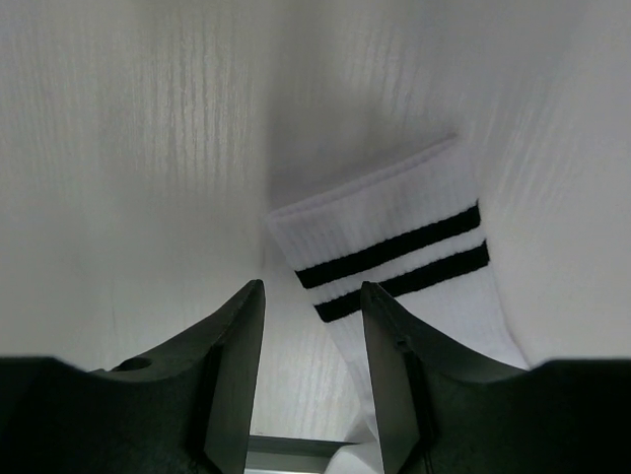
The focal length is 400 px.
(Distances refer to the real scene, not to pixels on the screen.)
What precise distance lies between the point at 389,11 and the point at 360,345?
0.421 feet

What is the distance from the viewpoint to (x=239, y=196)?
143 millimetres

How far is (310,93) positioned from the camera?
0.422 feet

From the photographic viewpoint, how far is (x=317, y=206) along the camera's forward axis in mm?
145

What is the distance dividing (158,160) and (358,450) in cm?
17.0

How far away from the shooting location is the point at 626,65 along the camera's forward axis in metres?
0.127

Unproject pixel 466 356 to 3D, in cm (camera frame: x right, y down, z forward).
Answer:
(3.0, 2.4, 7.9)

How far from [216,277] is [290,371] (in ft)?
0.190

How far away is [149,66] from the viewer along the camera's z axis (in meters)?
0.124

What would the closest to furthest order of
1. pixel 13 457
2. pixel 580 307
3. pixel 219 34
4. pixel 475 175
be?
pixel 13 457 → pixel 219 34 → pixel 475 175 → pixel 580 307

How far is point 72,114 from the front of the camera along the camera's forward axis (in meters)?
0.130

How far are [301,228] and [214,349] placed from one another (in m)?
0.073

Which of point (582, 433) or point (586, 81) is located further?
point (586, 81)

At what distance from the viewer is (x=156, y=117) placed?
0.131 meters

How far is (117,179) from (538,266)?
16.5cm

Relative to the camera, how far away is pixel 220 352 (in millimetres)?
83

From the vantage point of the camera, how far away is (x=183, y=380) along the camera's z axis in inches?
2.41

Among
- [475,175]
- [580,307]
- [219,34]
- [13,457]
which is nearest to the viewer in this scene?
[13,457]

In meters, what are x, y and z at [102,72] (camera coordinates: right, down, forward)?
(-0.067, -0.052, 0.124)

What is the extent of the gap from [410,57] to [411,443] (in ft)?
0.358

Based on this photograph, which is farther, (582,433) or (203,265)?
(203,265)

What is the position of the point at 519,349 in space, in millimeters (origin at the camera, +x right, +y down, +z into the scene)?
(93, 51, 178)

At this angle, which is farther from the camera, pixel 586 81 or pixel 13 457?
pixel 586 81
